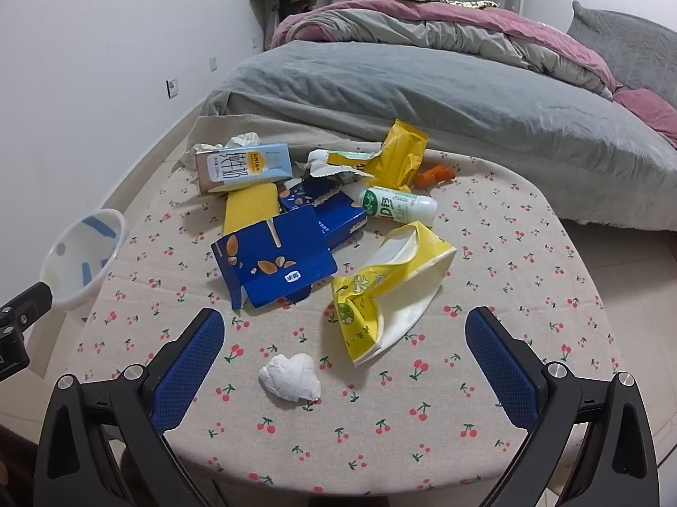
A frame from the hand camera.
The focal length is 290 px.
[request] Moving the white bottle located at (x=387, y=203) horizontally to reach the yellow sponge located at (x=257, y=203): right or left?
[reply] Left
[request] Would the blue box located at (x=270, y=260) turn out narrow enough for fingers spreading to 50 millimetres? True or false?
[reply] False
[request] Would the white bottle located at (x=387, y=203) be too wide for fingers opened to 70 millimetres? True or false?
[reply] False
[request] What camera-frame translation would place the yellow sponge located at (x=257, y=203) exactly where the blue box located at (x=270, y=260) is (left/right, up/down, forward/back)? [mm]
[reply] 28 millimetres right, then 55 millimetres down, then 50 millimetres back
